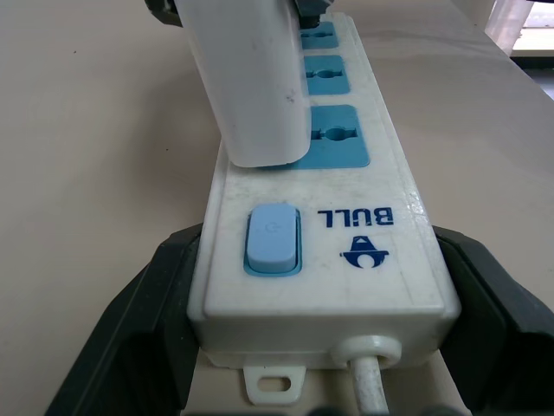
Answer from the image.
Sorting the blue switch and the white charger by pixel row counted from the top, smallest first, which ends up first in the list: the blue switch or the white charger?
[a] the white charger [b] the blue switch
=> a
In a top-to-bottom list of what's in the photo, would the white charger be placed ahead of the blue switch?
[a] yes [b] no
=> a
